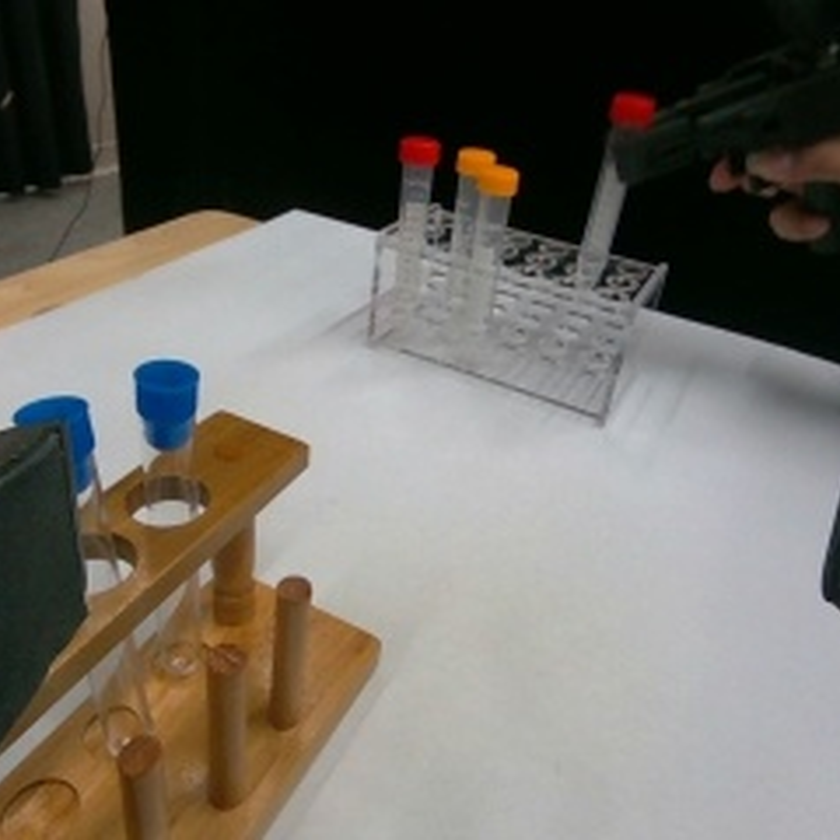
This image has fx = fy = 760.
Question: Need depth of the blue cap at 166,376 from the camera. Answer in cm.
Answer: It's 19 cm away.

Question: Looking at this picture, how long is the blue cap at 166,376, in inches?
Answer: It's about 1 in long.

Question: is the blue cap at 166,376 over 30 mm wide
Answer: no

